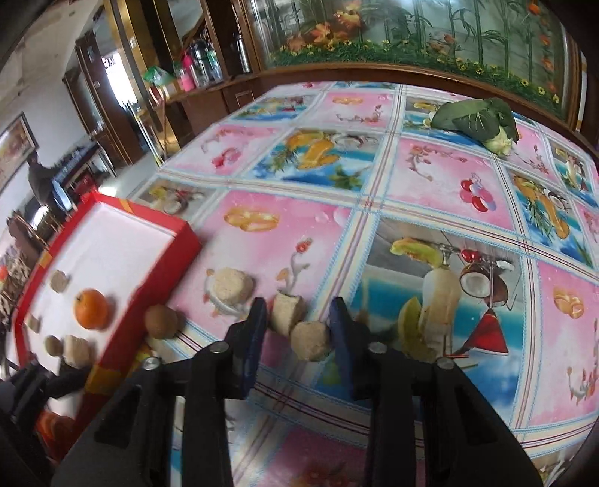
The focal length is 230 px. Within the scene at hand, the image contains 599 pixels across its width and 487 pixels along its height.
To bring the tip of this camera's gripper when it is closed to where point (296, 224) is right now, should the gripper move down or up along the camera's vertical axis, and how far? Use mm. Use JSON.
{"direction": "up", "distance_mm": 54}

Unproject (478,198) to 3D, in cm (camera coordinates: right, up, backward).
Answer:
(16.6, 4.4, -15.9)

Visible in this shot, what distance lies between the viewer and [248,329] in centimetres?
9.2

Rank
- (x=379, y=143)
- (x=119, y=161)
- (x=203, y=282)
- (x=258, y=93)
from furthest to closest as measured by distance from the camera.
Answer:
1. (x=119, y=161)
2. (x=258, y=93)
3. (x=379, y=143)
4. (x=203, y=282)

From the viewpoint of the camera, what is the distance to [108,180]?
109.29 inches

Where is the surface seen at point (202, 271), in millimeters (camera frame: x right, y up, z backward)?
(-72, -19, -166)

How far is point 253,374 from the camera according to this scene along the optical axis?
7.6 centimetres

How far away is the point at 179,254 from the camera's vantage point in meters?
0.157

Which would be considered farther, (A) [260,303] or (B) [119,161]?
(B) [119,161]

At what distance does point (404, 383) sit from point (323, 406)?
0.057m

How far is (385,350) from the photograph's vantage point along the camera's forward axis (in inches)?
2.96

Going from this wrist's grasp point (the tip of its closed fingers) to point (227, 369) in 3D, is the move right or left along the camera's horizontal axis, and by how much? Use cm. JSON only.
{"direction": "left", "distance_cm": 2.6}

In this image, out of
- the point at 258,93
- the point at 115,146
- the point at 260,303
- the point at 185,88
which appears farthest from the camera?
the point at 115,146

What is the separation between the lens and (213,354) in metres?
0.073

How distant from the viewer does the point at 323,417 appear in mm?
92

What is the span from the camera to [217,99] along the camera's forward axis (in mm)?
1133

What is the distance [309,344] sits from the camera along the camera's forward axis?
0.106 meters

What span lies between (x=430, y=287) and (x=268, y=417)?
0.119 metres

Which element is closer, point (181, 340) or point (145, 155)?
point (181, 340)

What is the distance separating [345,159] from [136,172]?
10.855 feet

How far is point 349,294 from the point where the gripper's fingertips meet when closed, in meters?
0.032

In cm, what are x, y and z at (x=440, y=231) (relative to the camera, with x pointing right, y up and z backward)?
(10.6, 1.2, -14.7)

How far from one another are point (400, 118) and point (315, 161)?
0.176m

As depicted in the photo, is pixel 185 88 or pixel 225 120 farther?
pixel 185 88

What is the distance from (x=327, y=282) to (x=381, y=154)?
162 millimetres

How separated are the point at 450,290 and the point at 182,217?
0.791 feet

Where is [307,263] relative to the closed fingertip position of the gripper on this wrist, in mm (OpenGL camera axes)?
(6, 26, -24)
